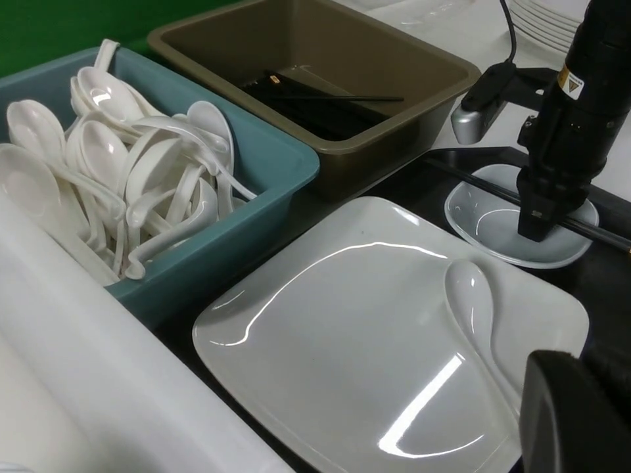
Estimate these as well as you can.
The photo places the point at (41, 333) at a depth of 35.6 centimetres.
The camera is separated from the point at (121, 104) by 55.1 centimetres.
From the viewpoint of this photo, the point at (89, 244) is 42.6 centimetres away.
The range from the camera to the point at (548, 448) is 9.6 centimetres.
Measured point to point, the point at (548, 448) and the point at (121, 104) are 52.6 centimetres apart.
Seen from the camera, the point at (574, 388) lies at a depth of 9.7 centimetres.
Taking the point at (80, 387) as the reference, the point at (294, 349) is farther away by 9.7 centimetres.
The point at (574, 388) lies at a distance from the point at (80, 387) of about 30.7 centimetres.
